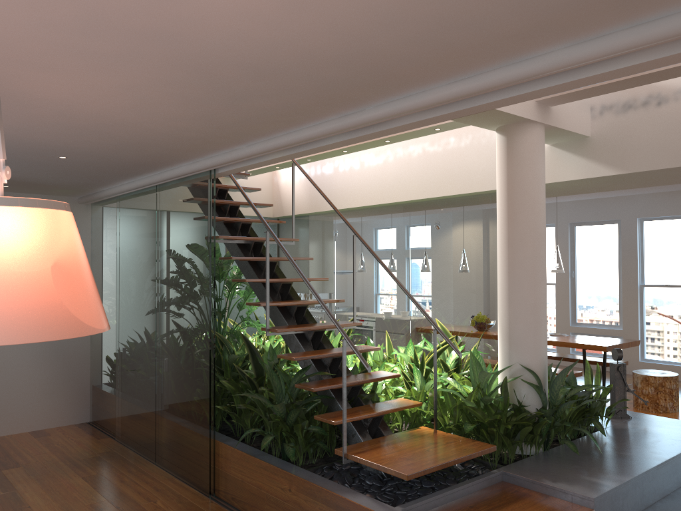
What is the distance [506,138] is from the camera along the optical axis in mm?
4047

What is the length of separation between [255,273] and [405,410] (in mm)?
1544

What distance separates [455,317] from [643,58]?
3.83 metres

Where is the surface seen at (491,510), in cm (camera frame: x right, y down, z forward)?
(80, 134, 311)

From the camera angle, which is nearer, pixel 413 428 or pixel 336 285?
pixel 413 428

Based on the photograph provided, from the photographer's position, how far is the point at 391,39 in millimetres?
1962

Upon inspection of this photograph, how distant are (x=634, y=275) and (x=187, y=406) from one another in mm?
7134

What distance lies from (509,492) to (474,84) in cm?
232

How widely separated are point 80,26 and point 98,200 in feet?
14.1

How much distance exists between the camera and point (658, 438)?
13.8 ft

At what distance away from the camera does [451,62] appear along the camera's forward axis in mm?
2186

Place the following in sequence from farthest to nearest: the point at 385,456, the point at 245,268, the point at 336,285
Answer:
the point at 336,285, the point at 245,268, the point at 385,456

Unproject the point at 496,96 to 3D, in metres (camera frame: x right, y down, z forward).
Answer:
(0.64, -0.65, 2.41)

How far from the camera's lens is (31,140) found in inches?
136

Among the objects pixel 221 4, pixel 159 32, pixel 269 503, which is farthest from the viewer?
pixel 269 503

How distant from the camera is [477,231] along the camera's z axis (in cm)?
541

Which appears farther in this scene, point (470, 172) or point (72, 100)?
point (470, 172)

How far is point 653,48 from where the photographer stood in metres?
1.94

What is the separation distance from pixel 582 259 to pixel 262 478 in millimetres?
7391

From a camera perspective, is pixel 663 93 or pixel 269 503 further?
pixel 663 93

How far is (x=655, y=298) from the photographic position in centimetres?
865

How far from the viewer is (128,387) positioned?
17.3 feet

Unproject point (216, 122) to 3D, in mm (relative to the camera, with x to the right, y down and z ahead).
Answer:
(-641, -689, 3046)
